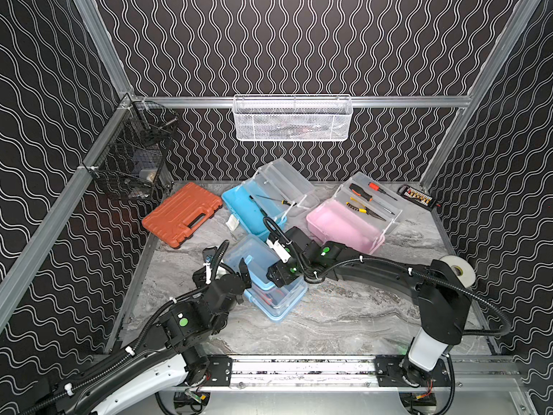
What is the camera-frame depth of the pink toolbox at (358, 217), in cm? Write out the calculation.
True span: about 26.1 cm
Edges: (332, 193), (383, 241)
Span in the image = sqrt((383 - 332)^2 + (241 - 193)^2) = 70 px
Focal length: about 270 px
Distance = focal length * true span / span in the image = 270 * 26.1 / 70 = 100.7 cm
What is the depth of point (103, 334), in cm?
83.0
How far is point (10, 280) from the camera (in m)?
0.52
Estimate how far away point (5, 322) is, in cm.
49.0
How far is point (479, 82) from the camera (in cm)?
89.1
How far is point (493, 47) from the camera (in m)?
0.83
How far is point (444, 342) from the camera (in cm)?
48.8
